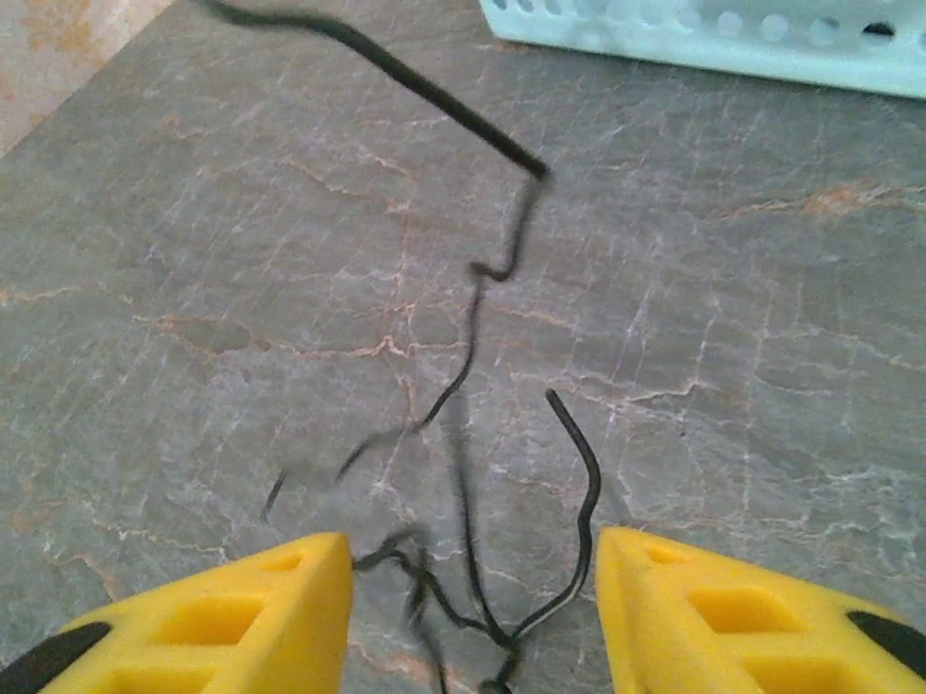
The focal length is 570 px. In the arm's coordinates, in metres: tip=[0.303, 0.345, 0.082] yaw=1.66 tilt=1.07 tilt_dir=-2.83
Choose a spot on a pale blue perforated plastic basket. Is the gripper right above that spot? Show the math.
Pale blue perforated plastic basket: at (850, 44)
Spot straight below the gripper: (562, 606)
Gap right in the picture: about 0.109 m
Gap up in the picture: about 0.148 m
Picture right, in the arm's axes = (cos(yaw), sin(yaw)) = (cos(1.66), sin(1.66)) = (-0.089, 0.996)
Picture up, in the arm's axes = (-sin(yaw), cos(yaw)) = (-0.996, -0.089)
Move = gap right * picture right + gap up * picture up = 0.109 * (-0.089, 0.996) + 0.148 * (-0.996, -0.089) = (-0.157, 0.095) m
Target = tip + move = (0.303, 0.345) + (-0.157, 0.095) = (0.146, 0.440) m
Length of the move = sqrt((-0.157)^2 + 0.095^2) = 0.184 m
Lined up (within 0.02 m)? 0.184 >= 0.02, so no
